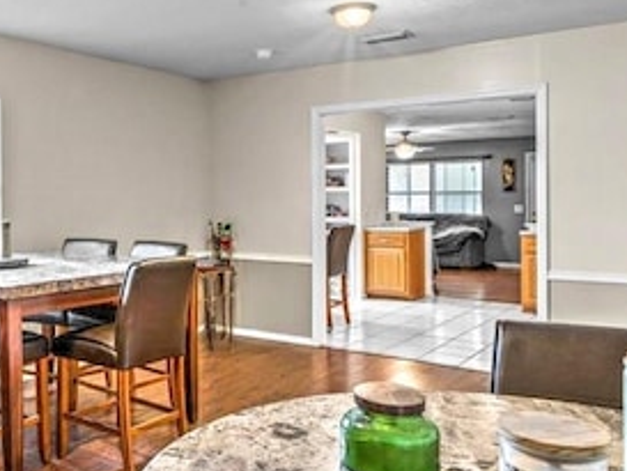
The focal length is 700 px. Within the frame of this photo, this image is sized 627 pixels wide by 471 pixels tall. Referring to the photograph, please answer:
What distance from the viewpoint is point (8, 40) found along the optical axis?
4.15m

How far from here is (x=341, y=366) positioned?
17.4 ft

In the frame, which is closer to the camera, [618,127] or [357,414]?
[357,414]

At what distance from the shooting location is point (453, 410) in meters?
1.55

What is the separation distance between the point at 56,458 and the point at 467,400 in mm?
2247

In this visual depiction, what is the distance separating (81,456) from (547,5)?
3.45m

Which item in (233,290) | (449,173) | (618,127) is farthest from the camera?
(449,173)

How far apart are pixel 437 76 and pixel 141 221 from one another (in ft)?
8.02

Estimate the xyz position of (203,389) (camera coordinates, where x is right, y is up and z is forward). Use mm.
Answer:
(-709, -963, 4436)

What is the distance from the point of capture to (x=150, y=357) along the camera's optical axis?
3046 mm

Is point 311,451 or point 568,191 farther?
point 568,191

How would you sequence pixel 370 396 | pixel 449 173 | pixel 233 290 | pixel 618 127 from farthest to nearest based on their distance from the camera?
pixel 449 173, pixel 233 290, pixel 618 127, pixel 370 396

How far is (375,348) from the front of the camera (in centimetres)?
600

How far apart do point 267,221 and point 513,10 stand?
104 inches

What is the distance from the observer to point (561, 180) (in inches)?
198

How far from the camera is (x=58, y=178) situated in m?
4.60

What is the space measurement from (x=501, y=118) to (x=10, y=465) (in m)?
7.97

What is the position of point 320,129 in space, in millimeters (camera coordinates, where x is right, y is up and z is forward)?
(23, 866, 5848)

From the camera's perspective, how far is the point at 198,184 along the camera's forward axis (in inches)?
241

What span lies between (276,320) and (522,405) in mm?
4571

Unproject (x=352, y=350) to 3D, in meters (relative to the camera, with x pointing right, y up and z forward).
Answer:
(0.26, -0.90, 5.88)

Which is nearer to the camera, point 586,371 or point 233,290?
point 586,371

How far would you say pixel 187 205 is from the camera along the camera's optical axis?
598 centimetres
